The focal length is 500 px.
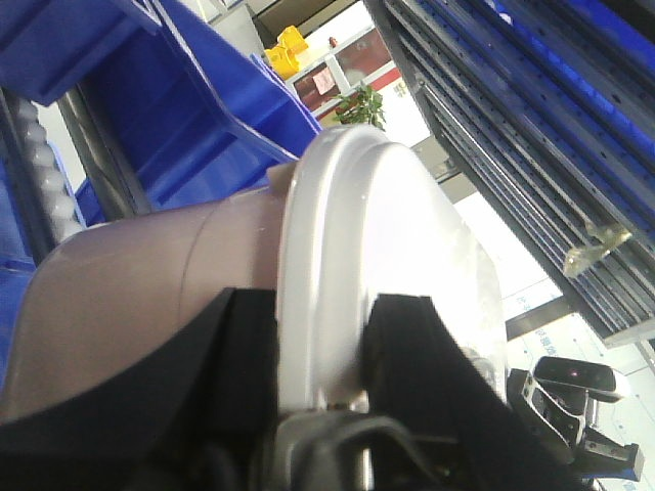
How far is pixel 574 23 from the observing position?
55.8 centimetres

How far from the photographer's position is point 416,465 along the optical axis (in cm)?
7.3

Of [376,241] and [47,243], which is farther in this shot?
[47,243]

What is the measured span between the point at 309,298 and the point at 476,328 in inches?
4.28

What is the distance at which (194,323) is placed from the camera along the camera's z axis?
0.097 metres

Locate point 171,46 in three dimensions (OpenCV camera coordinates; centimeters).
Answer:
(-17.2, -21.2, 61.0)

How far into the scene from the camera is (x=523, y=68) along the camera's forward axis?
734mm

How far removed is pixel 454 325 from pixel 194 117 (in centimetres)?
50.5

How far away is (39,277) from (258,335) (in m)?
0.118

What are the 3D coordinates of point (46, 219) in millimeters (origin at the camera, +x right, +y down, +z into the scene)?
(-256, -3, 486)

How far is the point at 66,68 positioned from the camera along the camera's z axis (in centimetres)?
59.2

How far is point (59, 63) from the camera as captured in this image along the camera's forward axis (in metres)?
0.580

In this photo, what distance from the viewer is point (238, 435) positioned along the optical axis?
0.252 feet

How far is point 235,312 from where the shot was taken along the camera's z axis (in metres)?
0.104

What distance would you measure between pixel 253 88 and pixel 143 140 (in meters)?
0.317

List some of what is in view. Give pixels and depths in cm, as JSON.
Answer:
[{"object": "pinkish wall", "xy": [155, 277], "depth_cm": 15.8}]

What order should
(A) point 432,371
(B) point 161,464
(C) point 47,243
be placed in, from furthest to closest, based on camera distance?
(C) point 47,243
(A) point 432,371
(B) point 161,464

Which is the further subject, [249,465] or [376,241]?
[376,241]
